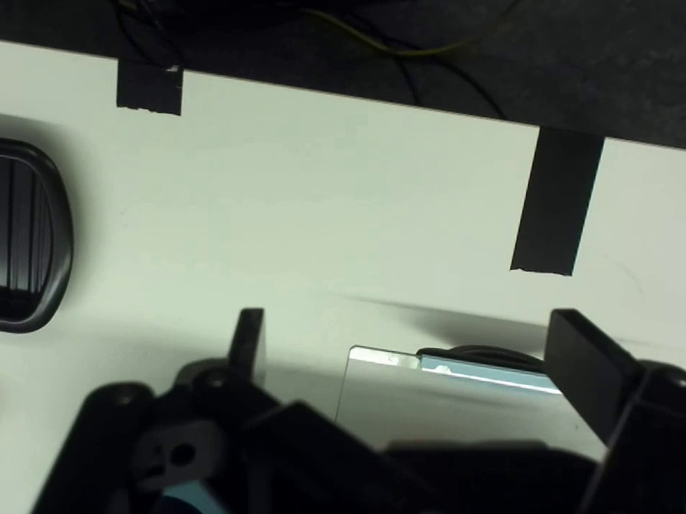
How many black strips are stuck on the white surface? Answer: There are two black strips.
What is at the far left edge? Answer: A black ridged object with a rounded rim
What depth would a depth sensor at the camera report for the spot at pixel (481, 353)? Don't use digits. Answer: Forty-five centimetres
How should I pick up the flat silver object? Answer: Grip it gently by its edges and keep it level, as its surface looks smooth and may be slippery.
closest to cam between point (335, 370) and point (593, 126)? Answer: Point (335, 370)
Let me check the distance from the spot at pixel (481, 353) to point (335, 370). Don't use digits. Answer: Thirteen centimetres
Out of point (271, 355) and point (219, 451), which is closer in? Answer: Point (219, 451)
